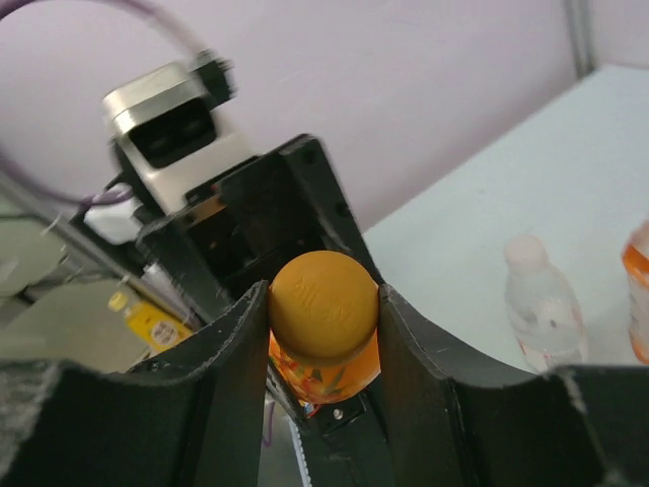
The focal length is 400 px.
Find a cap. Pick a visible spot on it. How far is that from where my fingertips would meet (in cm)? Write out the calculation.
Where the fingertips would meet: at (325, 291), depth ≈ 14.9 cm
Cap: at (525, 256), depth ≈ 32.4 cm
Ahead = object depth − fingertip depth = 32.4 − 14.9 = 17.5 cm
Right of the fingertips ≈ 16.3 cm
Down from the fingertips ≈ -0.9 cm
Distance = √(ahead² + right² + down²) = √(17.5² + 16.3² + (-0.9)²) = 23.9 cm
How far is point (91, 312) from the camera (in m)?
0.757
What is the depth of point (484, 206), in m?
0.701
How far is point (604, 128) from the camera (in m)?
0.677
